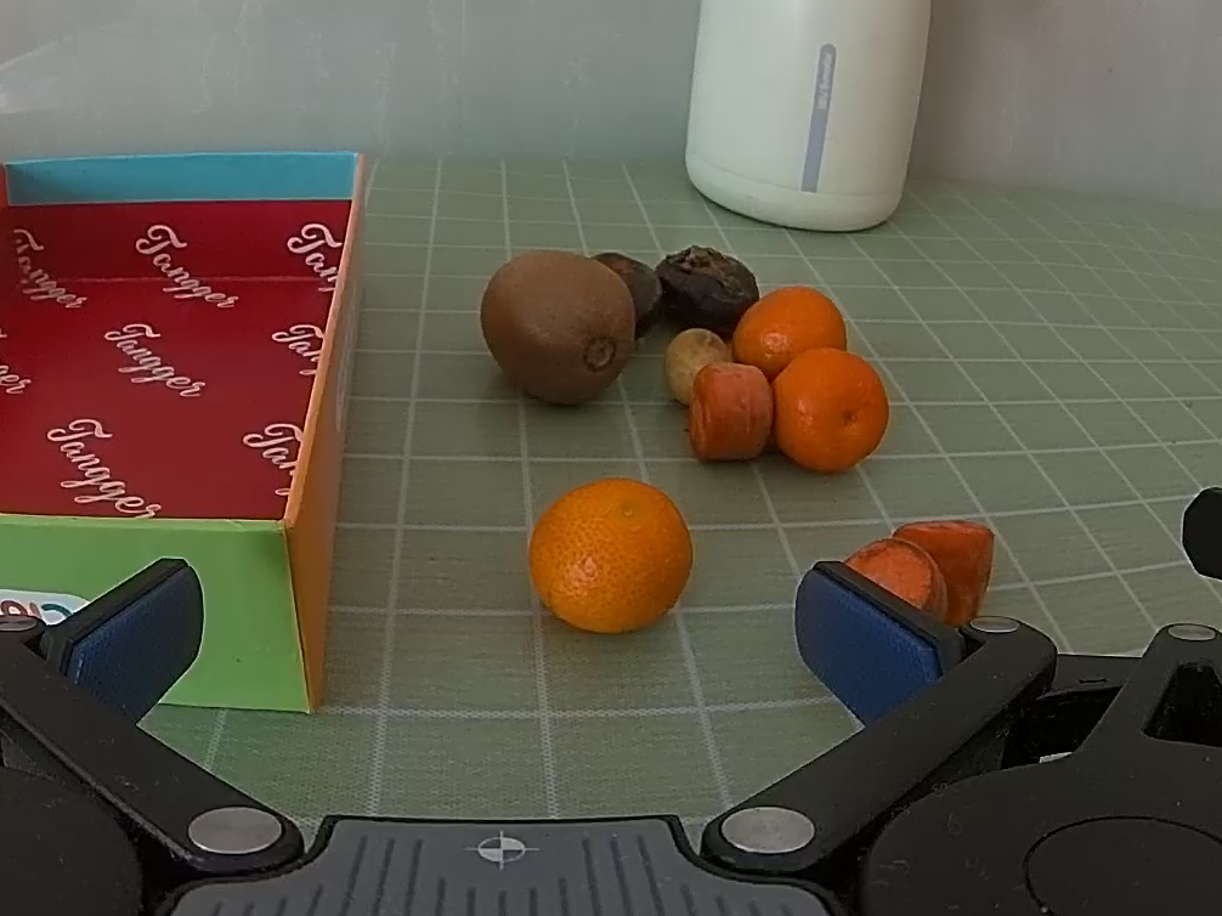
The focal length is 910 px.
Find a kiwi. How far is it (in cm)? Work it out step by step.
Location: (560, 324)
Edges: (481, 327), (634, 327)
Size in pixels = 634 − 481 = 153 px
Actual size ≈ 5.1 cm
Depth = focal length × actual size ÷ size in pixels = 910 × 5.1 ÷ 153 = 30.3 cm
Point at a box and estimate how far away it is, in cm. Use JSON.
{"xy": [88, 373], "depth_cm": 31.5}
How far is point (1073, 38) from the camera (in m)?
0.534
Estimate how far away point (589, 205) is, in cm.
48.7
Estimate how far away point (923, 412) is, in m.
0.317
